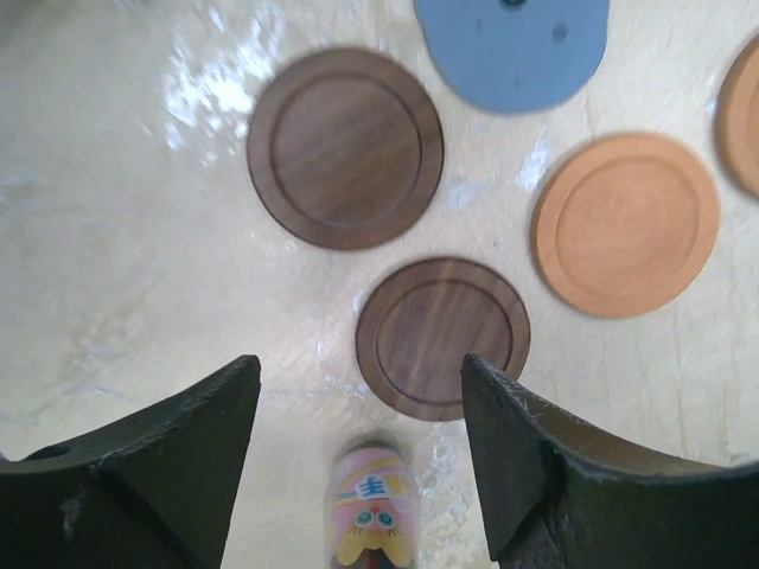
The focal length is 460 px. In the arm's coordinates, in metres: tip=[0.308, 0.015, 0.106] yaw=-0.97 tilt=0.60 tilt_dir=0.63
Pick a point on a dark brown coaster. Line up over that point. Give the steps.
Dark brown coaster: at (439, 311)
Spot straight below the gripper: (369, 299)
Gap right in the image ≈ 0.035 m
Gap up in the image ≈ -0.005 m
Image right, in the arm's axes = (cos(yaw), sin(yaw)) = (cos(-0.97), sin(-0.97)) = (0.565, -0.825)
Image up, in the arm's axes = (-sin(yaw), cos(yaw)) = (0.825, 0.565)
Move = gap right × image right + gap up × image up = 0.035 × (0.565, -0.825) + (-0.005) × (0.825, 0.565) = (0.016, -0.032) m
New position = tip + move = (0.308, 0.015) + (0.016, -0.032) = (0.324, -0.017) m
Distance to move = √(0.016² + (-0.032)²) = 0.036 m
Lined up before the move (within 0.02 m)? 0.036 ≥ 0.02, so no
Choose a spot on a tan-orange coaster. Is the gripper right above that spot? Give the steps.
Tan-orange coaster: at (625, 225)
Spot straight below the gripper: (369, 299)
Gap right in the image ≈ 0.124 m
Gap up in the image ≈ 0.038 m
Image right, in the arm's axes = (cos(yaw), sin(yaw)) = (cos(-0.97), sin(-0.97)) = (0.565, -0.825)
Image up, in the arm's axes = (-sin(yaw), cos(yaw)) = (0.825, 0.565)
Move = gap right × image right + gap up × image up = 0.124 × (0.565, -0.825) + 0.038 × (0.825, 0.565) = (0.101, -0.081) m
New position = tip + move = (0.308, 0.015) + (0.101, -0.081) = (0.409, -0.066) m
Distance to move = √(0.101² + (-0.081)²) = 0.129 m
Lined up (within 0.02 m)? 0.129 ≥ 0.02, so no
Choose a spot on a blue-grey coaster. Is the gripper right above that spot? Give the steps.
Blue-grey coaster: at (512, 56)
Spot straight below the gripper: (369, 299)
Gap right in the image ≈ 0.064 m
Gap up in the image ≈ 0.113 m
Image right, in the arm's axes = (cos(yaw), sin(yaw)) = (cos(-0.97), sin(-0.97)) = (0.565, -0.825)
Image up, in the arm's axes = (-sin(yaw), cos(yaw)) = (0.825, 0.565)
Move = gap right × image right + gap up × image up = 0.064 × (0.565, -0.825) + 0.113 × (0.825, 0.565) = (0.129, 0.011) m
New position = tip + move = (0.308, 0.015) + (0.129, 0.011) = (0.437, 0.026) m
Distance to move = √(0.129² + 0.011²) = 0.129 m
Lined up (within 0.02 m)? 0.129 ≥ 0.02, so no
